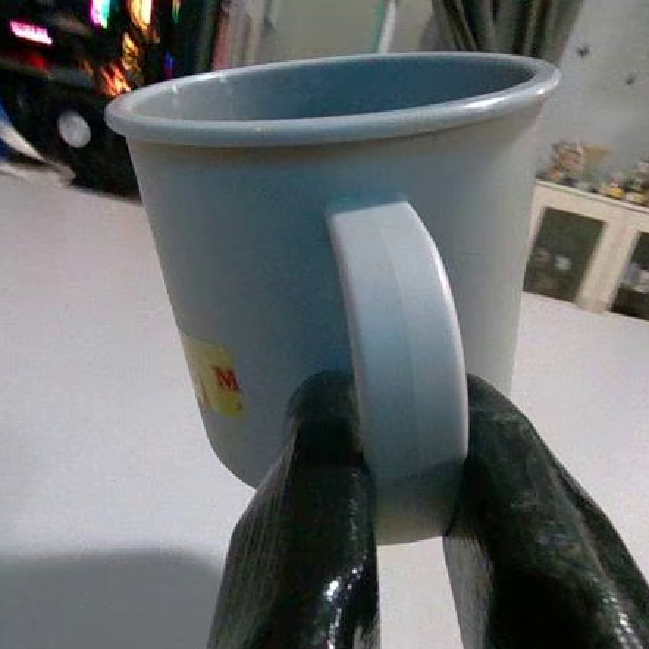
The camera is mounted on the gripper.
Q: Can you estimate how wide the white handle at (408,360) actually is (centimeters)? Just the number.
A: 1.2
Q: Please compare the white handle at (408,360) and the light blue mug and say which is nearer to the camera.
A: white handle
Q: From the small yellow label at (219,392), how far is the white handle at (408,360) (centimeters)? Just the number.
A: 6.7
